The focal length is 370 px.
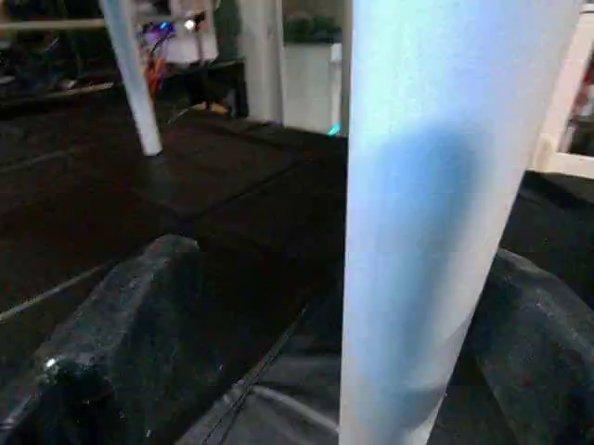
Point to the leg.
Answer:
(436, 185)

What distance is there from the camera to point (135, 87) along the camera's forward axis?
513 mm

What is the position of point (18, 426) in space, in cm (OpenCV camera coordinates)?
(-4.0, 3.0, 5.4)

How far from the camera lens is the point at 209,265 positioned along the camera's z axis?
367 millimetres

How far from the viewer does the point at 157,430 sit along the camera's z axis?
22.5 centimetres

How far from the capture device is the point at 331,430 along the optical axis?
0.714ft

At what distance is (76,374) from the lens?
5.8cm

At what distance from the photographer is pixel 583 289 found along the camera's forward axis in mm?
308

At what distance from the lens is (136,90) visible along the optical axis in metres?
0.517

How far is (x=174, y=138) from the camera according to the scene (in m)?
0.735

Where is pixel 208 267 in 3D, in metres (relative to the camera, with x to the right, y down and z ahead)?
(-0.085, 0.042, 0.364)
